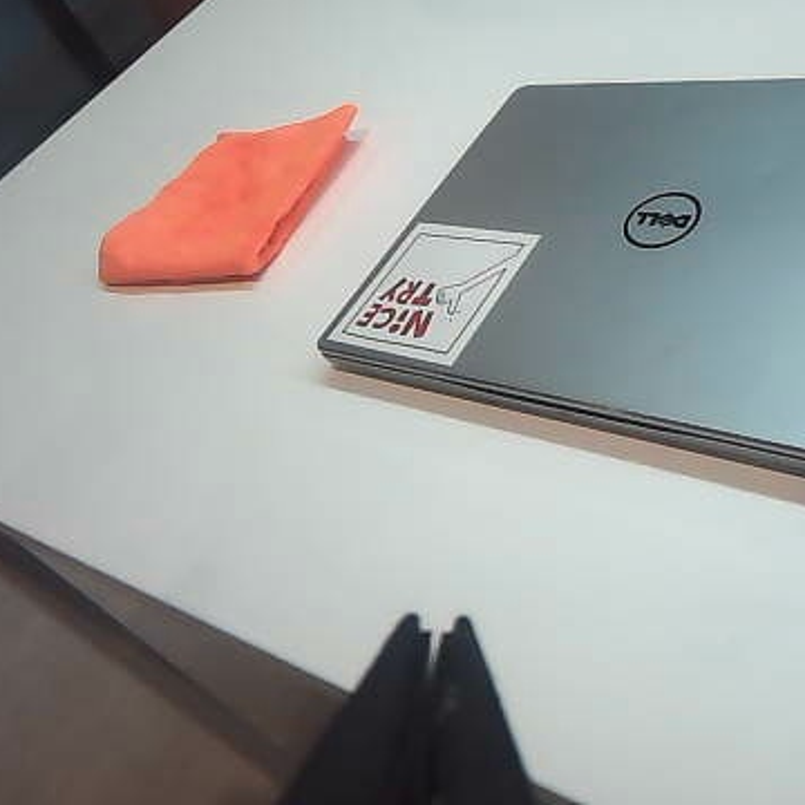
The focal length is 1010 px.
> Are both of these false from the camera's view: 'the laptop is left of the gripper' and 'the gripper is right of the laptop'?
yes
> Because of the laptop, which side of the frame is the safe lane, left or right?
left
